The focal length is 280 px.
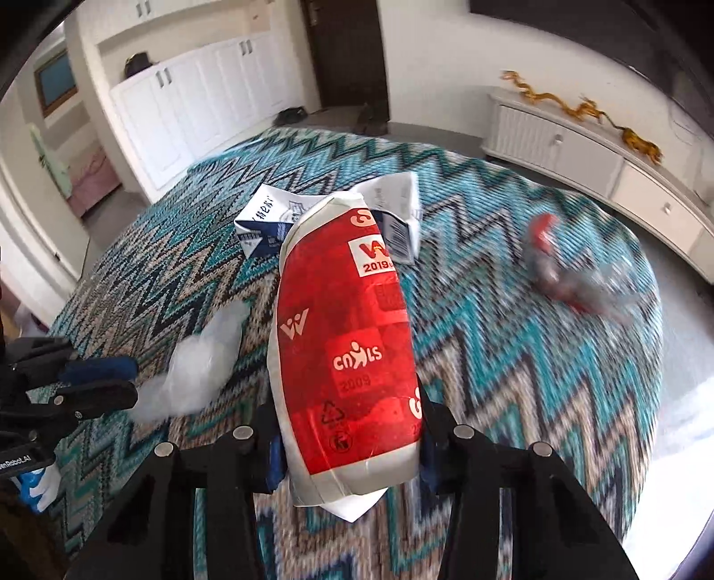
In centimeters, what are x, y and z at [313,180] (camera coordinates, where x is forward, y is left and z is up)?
(25.9, 4.0, 13.5)

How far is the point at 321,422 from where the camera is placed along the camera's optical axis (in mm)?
82

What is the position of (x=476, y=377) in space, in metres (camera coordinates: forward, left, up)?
(0.130, -0.065, -0.035)

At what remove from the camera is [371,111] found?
148.9 cm

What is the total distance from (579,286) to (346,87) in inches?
97.03

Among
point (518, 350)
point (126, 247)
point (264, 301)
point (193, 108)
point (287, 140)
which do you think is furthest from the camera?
point (193, 108)

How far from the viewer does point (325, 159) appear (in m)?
0.28

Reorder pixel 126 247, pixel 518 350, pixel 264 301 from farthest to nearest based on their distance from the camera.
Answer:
pixel 126 247
pixel 264 301
pixel 518 350

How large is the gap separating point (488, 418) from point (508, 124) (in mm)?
1207

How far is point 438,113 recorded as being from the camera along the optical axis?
1155 mm

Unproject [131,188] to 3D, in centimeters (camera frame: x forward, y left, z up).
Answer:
(144.2, 170.1, 95.0)

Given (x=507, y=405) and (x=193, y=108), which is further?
(x=193, y=108)

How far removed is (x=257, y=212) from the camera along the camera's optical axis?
0.571 ft

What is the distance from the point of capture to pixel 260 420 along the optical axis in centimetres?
8.5

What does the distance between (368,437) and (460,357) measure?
0.08 meters

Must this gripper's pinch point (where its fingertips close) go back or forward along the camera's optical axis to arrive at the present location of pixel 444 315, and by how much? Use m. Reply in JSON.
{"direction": "forward", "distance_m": 0.024}

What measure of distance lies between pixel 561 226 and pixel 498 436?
19.0cm

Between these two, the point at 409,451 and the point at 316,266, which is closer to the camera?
the point at 409,451

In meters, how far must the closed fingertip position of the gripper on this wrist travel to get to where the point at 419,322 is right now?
0.05

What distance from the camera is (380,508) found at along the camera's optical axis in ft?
0.33

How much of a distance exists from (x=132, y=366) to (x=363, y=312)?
0.474ft

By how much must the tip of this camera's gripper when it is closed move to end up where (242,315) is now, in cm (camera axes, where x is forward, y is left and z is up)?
(4.2, 7.3, 3.4)

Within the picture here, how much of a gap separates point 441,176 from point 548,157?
1.06 meters

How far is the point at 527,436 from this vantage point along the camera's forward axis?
10.7 cm

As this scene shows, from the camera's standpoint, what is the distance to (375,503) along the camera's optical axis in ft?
0.31

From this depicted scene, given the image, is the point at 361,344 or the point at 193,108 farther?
the point at 193,108

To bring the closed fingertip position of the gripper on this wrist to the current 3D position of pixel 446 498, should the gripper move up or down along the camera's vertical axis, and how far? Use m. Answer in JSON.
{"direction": "down", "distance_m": 0.049}
